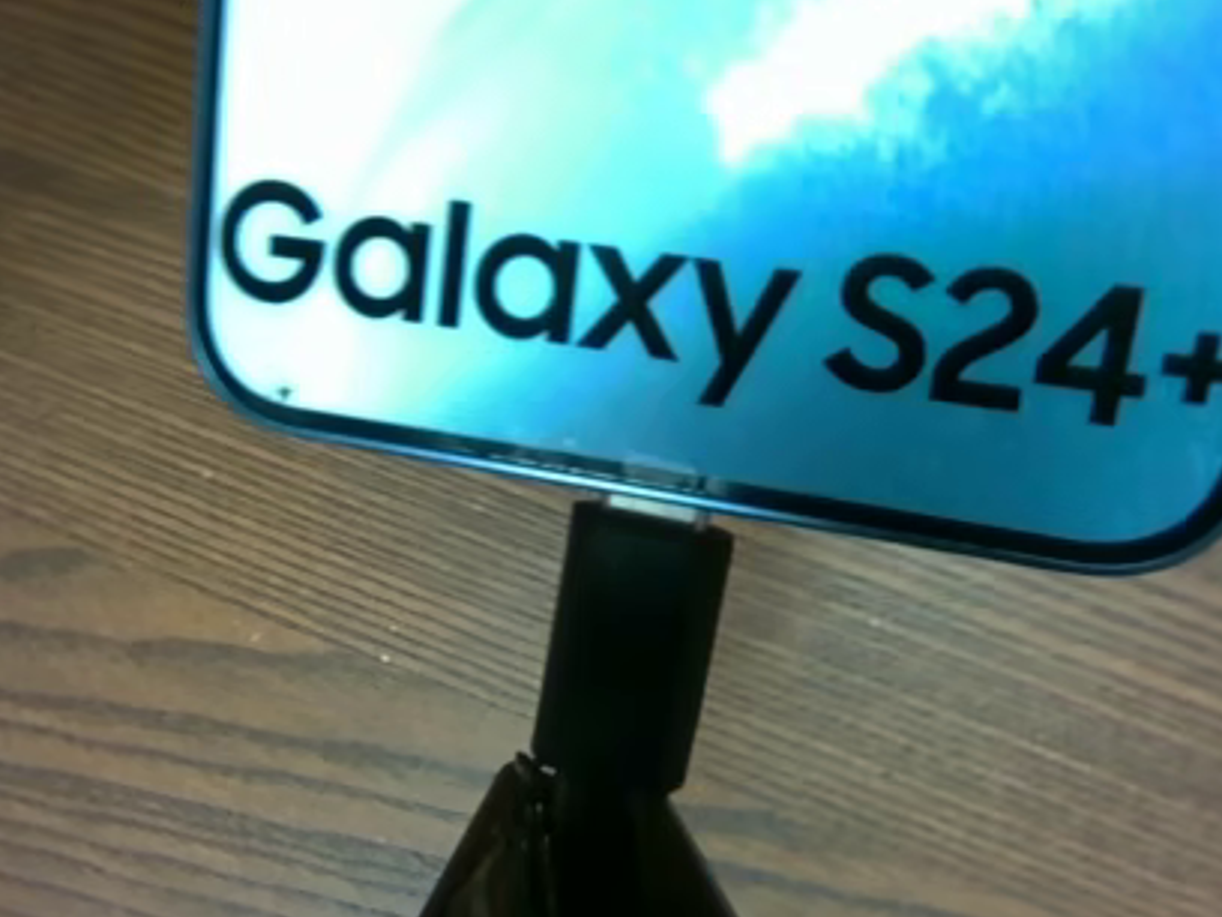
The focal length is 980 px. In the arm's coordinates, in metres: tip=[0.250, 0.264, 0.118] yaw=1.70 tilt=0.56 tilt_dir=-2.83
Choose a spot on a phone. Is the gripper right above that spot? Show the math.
Phone: at (774, 220)
Spot straight below the gripper: (664, 678)
Error right in the picture ≈ 0.015 m
Error up in the picture ≈ 0.046 m
Picture right, in the arm's axes = (cos(yaw), sin(yaw)) = (cos(1.70), sin(1.70)) = (-0.129, 0.992)
Picture up, in the arm's axes = (-sin(yaw), cos(yaw)) = (-0.992, -0.129)
Move = error right * picture right + error up * picture up = 0.015 * (-0.129, 0.992) + 0.046 * (-0.992, -0.129) = (-0.048, 0.009) m
Goal = tip + move = (0.250, 0.264) + (-0.048, 0.009) = (0.202, 0.273) m
Distance to move = sqrt((-0.048)^2 + 0.009^2) = 0.049 m
Lined up (within 0.02 m)? 0.049 >= 0.02, so no
